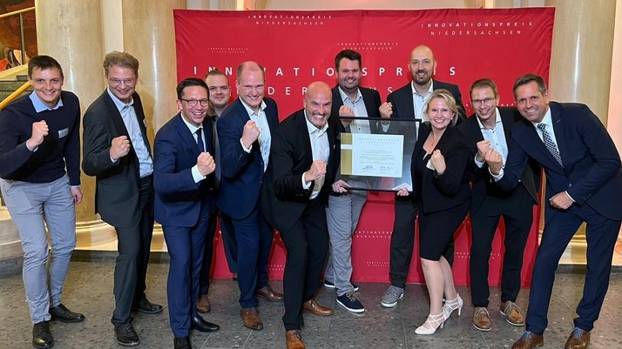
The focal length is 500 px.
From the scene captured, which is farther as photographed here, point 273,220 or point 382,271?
point 382,271

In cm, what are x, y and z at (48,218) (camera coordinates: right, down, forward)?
(-193, 32, 370)

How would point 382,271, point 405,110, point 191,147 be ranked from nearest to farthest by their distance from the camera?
point 191,147 < point 405,110 < point 382,271

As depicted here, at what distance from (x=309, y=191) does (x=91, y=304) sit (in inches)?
93.2

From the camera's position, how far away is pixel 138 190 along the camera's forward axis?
3.51m

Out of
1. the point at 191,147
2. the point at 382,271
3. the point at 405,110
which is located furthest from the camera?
the point at 382,271

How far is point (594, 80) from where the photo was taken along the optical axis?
5.08 m

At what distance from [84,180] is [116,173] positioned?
8.77ft

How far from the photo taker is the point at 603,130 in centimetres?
312

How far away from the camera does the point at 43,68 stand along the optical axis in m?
3.36

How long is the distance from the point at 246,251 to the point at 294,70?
1.89 meters

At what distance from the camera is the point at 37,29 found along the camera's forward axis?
5693mm

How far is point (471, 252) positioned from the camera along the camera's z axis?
12.6 feet

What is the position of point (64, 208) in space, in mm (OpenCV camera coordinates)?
(-1811, 250, 3699)

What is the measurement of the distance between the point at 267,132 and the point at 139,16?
109 inches

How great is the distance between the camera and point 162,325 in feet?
12.7

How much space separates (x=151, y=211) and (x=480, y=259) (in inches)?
101

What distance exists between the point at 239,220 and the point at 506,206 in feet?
6.53

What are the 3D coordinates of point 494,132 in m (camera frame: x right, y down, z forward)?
(1.36, -0.31, 3.65)

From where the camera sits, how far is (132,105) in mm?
3627

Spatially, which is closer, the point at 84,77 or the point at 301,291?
the point at 301,291

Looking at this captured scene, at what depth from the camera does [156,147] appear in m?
3.16

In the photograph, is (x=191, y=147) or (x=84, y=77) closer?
(x=191, y=147)
